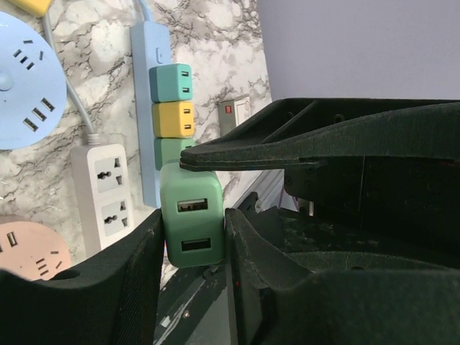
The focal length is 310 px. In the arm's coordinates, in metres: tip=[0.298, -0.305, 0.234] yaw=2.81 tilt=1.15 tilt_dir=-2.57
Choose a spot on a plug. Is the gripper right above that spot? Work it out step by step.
Plug: at (192, 215)
Spot straight below the gripper: (0, 185)
Error right in the image ≈ -0.016 m (measured in the arm's xy plane; from this camera angle, the point appears right of the landing spot)
Error up in the image ≈ 0.003 m
Image right, in the arm's axes = (cos(yaw), sin(yaw)) = (cos(2.81), sin(2.81)) = (-0.946, 0.326)
Image up, in the arm's axes = (-sin(yaw), cos(yaw)) = (-0.326, -0.946)
Move = error right × image right + error up × image up = -0.016 × (-0.946, 0.326) + 0.003 × (-0.326, -0.946) = (0.014, -0.008) m
Target = tip + move = (0.298, -0.305) + (0.014, -0.008) = (0.312, -0.313) m
Length of the move = √(0.014² + (-0.008)²) = 0.016 m
Lined up (within 0.02 m)? 0.016 < 0.02, so yes
